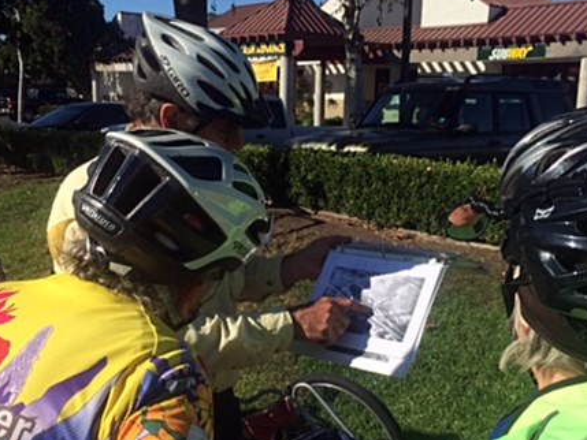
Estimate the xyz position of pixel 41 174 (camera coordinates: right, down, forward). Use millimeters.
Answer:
(-4098, -741, 13426)

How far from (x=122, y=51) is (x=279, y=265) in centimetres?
4417

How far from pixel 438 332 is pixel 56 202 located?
152 inches

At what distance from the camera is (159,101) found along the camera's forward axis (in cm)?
253

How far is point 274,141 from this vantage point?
12.1 m

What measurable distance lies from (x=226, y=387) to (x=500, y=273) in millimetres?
4620

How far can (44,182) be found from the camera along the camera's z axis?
486 inches

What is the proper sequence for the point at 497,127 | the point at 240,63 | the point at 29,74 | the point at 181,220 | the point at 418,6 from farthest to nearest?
1. the point at 29,74
2. the point at 418,6
3. the point at 497,127
4. the point at 240,63
5. the point at 181,220

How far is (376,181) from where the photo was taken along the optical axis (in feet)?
26.5

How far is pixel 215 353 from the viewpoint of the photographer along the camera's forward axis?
82.4 inches

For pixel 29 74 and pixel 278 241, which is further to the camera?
pixel 29 74

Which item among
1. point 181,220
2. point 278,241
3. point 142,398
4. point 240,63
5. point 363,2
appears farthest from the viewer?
point 363,2

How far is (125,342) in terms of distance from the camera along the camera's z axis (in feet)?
4.36

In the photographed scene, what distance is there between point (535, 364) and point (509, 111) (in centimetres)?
901

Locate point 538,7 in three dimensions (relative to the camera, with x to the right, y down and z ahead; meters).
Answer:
(8.62, -7.47, 29.59)

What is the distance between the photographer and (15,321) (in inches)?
54.2

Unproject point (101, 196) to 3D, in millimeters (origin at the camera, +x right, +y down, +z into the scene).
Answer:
(-360, -44, 1547)

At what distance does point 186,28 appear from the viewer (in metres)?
2.78

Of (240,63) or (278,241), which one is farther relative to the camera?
(278,241)

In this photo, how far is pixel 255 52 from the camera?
31190mm

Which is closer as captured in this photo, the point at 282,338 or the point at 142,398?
the point at 142,398

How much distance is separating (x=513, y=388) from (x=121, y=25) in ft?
148

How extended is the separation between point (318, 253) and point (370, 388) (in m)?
2.70
